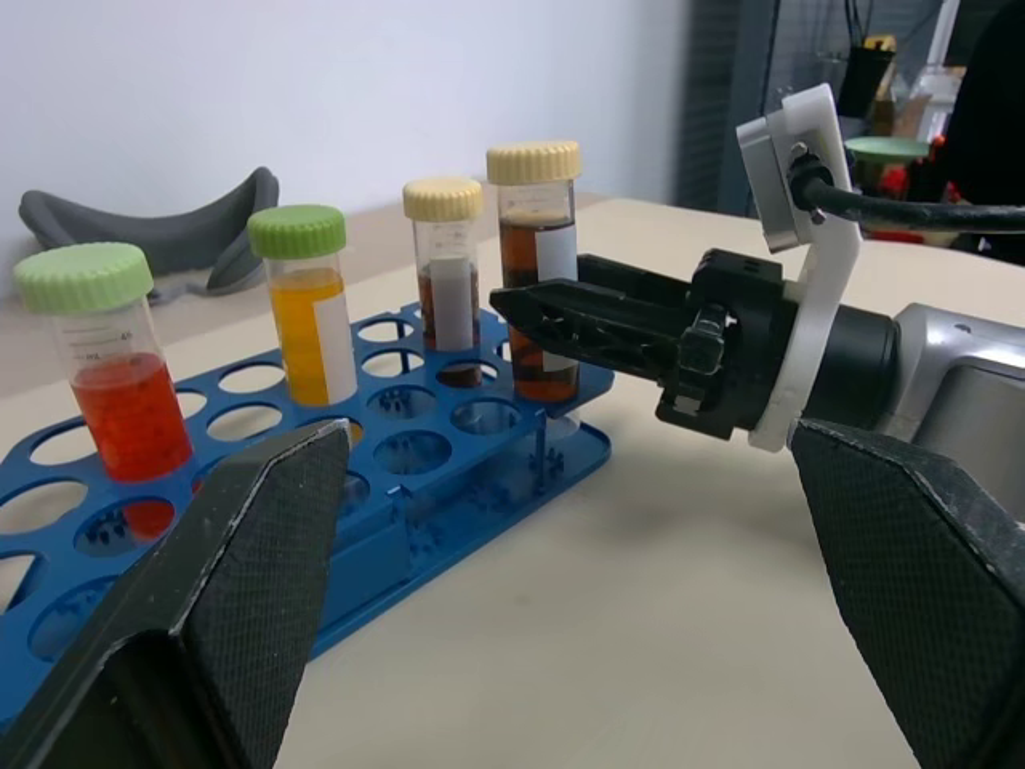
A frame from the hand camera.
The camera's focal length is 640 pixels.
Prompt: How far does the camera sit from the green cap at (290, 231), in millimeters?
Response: Looks like 224 mm.

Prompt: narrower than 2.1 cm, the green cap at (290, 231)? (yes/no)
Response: no

